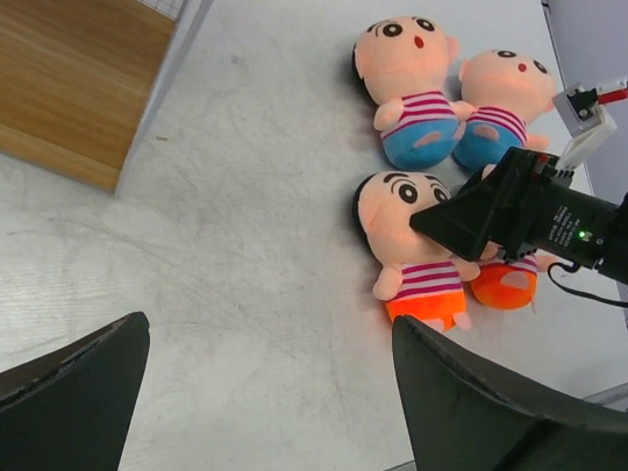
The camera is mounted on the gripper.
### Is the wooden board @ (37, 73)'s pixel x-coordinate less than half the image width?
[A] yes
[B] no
[A]

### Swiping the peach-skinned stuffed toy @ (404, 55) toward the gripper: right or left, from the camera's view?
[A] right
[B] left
[B]

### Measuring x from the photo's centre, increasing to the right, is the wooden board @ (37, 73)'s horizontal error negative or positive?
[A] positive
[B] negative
[B]

